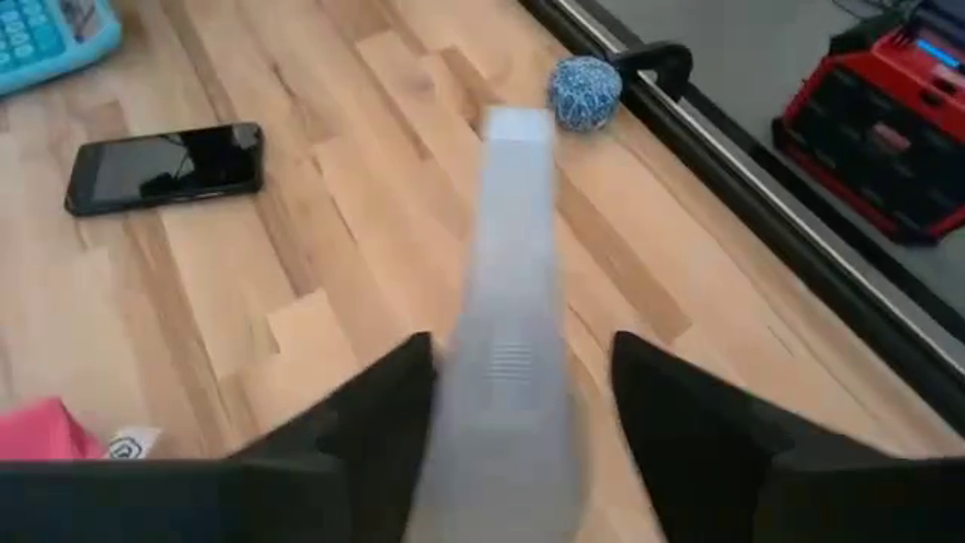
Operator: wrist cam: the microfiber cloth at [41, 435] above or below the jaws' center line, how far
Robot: Down: 13.5 centimetres
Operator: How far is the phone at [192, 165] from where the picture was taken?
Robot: 40.7 centimetres
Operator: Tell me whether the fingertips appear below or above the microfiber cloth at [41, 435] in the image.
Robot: Above
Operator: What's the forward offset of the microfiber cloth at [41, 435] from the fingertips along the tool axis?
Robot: 13.9 centimetres
